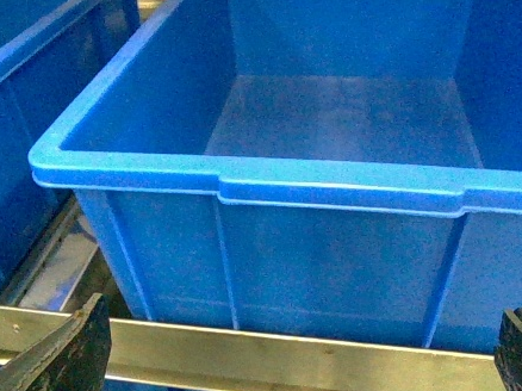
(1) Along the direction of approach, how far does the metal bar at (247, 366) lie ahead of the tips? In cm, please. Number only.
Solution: 17.0
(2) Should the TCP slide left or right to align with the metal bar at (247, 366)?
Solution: left
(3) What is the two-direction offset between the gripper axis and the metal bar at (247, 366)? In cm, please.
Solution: 2.2 left / 20.2 down
